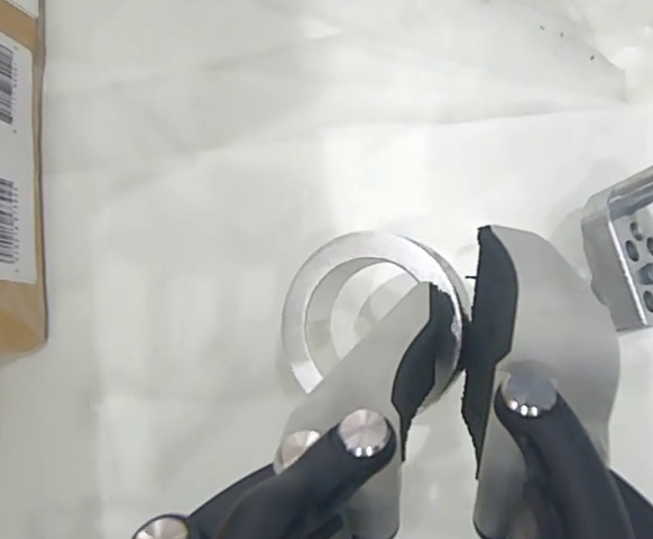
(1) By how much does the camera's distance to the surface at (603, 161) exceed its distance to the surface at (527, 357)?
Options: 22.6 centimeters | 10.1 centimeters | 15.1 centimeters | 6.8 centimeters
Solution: 6.8 centimeters
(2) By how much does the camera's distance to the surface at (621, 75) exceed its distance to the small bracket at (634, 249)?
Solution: 2.2 centimeters
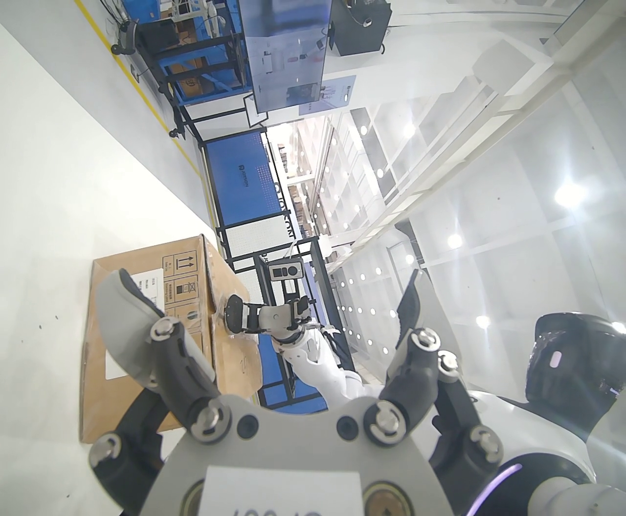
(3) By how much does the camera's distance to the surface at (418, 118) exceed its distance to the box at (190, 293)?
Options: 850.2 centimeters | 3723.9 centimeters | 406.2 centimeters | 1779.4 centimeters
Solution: 406.2 centimeters
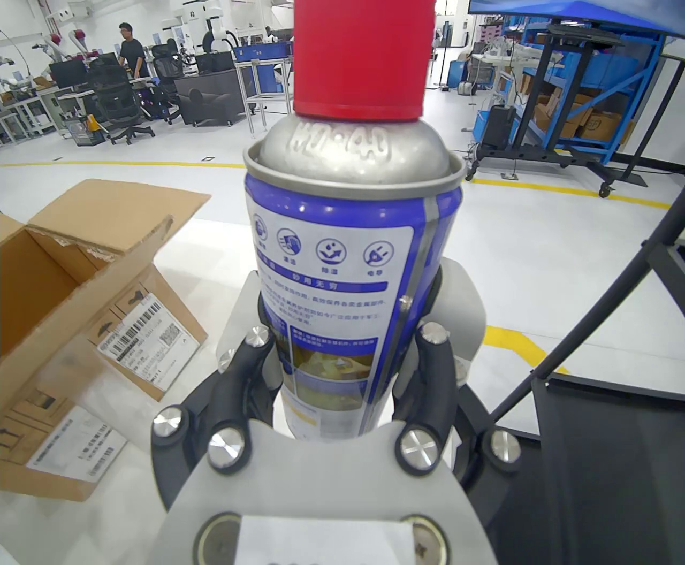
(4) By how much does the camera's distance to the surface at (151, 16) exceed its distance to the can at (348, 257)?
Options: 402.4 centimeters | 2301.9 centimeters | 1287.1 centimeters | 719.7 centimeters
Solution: 402.4 centimeters
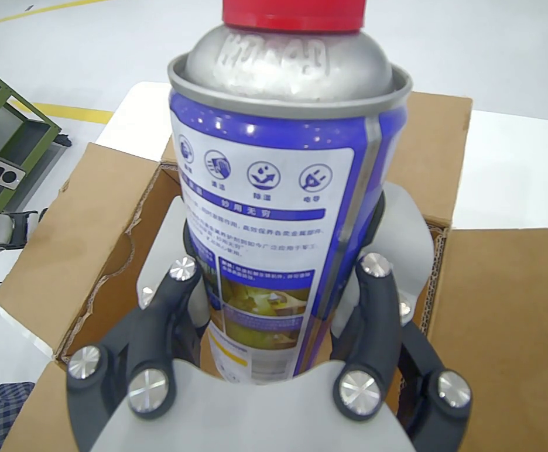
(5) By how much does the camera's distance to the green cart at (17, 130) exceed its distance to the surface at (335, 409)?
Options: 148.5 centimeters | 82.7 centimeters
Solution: 148.5 centimeters
